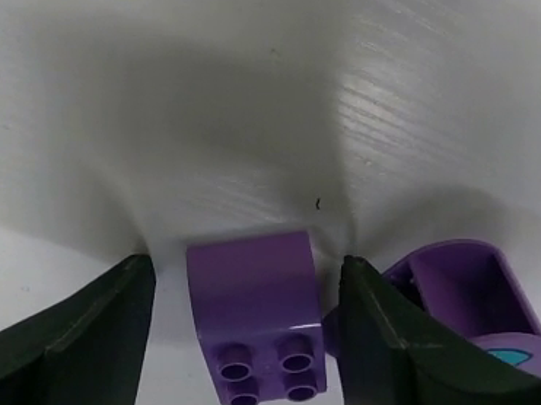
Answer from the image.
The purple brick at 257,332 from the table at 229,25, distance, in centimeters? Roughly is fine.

7

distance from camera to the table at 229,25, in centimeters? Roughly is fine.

11

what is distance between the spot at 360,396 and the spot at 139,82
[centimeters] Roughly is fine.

7

